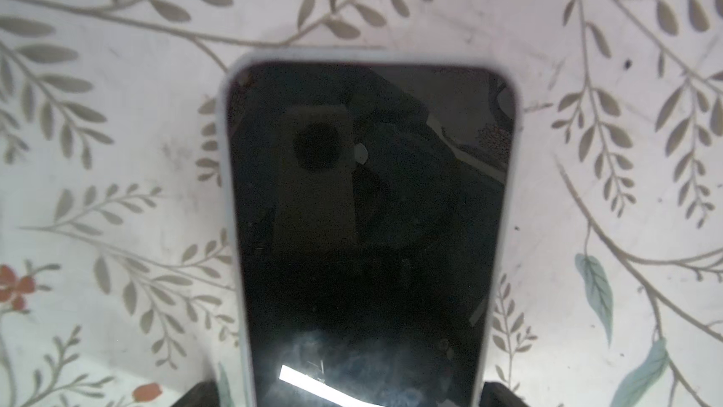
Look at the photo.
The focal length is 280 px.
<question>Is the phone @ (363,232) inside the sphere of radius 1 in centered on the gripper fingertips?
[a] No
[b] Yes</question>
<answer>[a] No</answer>
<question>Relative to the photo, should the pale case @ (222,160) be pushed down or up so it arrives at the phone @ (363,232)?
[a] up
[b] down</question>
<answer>[b] down</answer>
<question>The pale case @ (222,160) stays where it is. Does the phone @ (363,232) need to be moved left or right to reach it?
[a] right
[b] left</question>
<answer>[b] left</answer>
